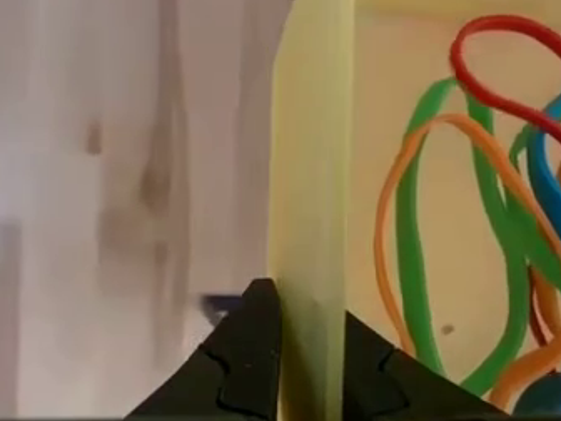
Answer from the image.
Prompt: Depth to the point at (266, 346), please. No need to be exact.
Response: I'd say 8 centimeters.

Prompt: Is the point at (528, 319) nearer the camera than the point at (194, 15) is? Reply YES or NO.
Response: YES

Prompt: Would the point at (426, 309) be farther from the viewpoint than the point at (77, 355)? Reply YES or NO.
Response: NO

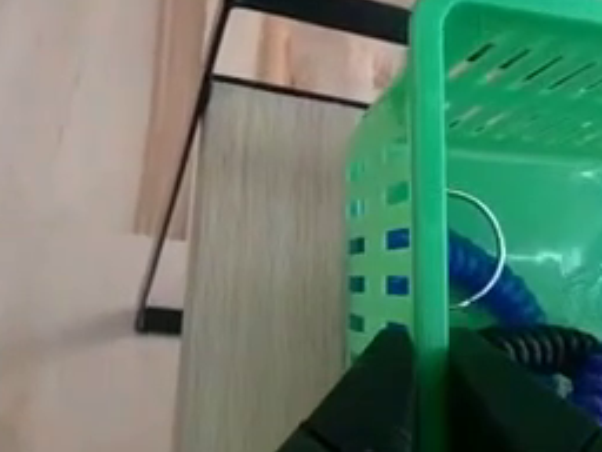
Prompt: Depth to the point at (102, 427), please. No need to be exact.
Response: I'd say 29 centimeters.

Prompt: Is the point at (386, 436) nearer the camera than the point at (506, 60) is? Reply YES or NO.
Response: YES

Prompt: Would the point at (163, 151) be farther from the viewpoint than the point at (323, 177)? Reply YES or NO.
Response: YES

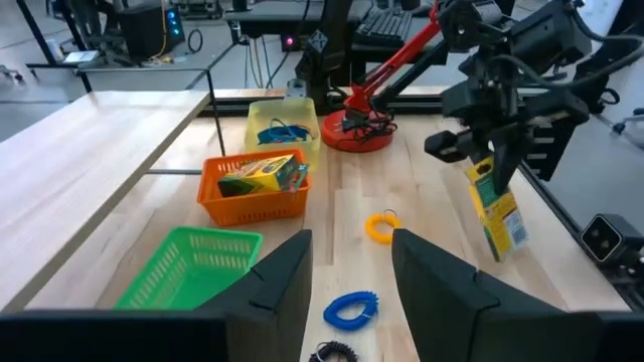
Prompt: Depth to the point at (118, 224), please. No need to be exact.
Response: I'd say 47 centimeters.

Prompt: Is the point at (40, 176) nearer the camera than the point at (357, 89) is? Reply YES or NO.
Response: YES

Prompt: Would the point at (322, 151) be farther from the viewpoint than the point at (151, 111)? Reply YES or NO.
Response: YES

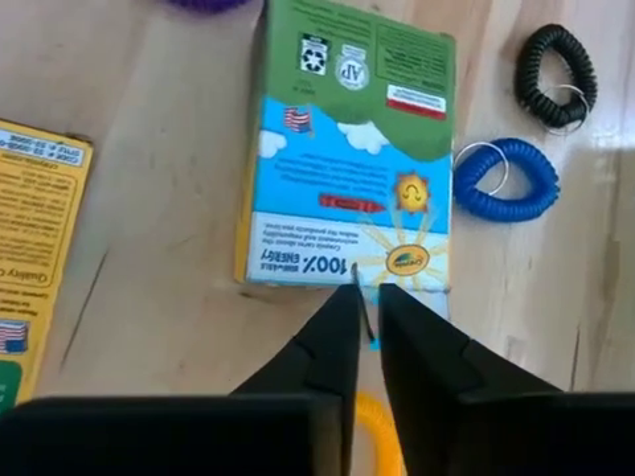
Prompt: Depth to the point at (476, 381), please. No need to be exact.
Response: I'd say 6 centimeters.

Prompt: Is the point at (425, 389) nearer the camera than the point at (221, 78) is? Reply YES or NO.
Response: YES

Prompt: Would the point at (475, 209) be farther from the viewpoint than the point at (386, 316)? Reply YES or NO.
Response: YES

